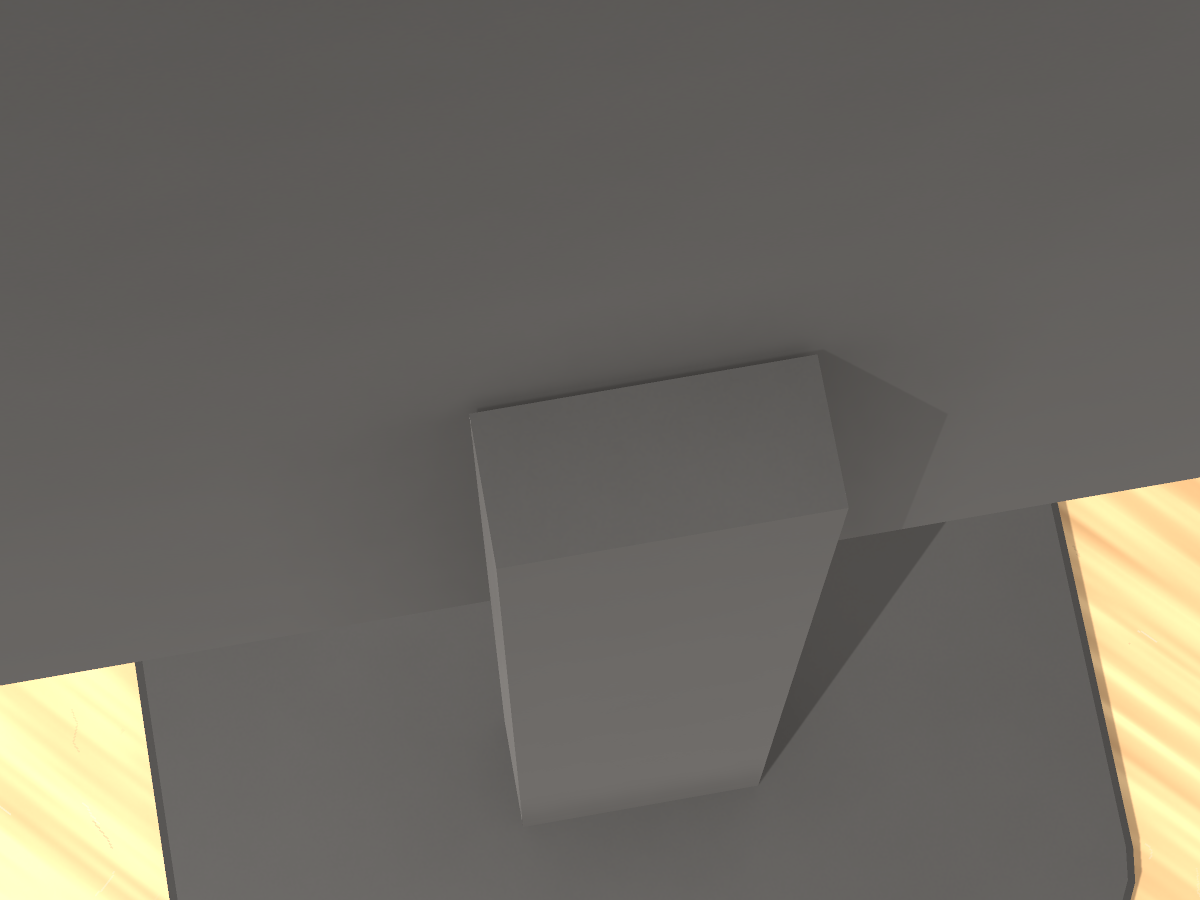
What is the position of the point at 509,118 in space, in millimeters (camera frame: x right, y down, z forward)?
(-11, -40, 409)

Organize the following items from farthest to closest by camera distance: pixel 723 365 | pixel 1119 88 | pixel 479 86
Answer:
pixel 723 365
pixel 1119 88
pixel 479 86

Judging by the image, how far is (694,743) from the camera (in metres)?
0.712

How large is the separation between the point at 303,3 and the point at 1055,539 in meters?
0.463

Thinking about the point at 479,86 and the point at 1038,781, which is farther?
the point at 1038,781

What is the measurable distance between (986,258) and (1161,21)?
0.291ft

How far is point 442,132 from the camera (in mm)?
410

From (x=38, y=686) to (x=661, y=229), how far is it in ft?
1.237

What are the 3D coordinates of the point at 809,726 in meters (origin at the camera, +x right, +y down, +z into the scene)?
(0.049, 0.064, 0.789)

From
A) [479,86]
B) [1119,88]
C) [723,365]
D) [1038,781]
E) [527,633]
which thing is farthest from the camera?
[1038,781]

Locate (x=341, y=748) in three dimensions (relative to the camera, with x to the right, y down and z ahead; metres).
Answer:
(-0.060, 0.069, 0.787)

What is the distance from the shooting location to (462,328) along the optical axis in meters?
0.489

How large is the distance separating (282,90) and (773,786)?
42.2 centimetres

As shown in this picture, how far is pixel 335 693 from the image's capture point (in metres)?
0.790

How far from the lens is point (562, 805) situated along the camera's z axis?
2.499 feet

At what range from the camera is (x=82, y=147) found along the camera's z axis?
393 millimetres

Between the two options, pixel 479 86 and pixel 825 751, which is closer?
pixel 479 86

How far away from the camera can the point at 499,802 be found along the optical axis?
784 mm

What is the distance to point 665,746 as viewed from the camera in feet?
2.327

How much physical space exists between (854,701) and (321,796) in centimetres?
12.5

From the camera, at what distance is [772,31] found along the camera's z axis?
397 mm

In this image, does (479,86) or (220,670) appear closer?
(479,86)

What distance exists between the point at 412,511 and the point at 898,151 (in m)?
0.165
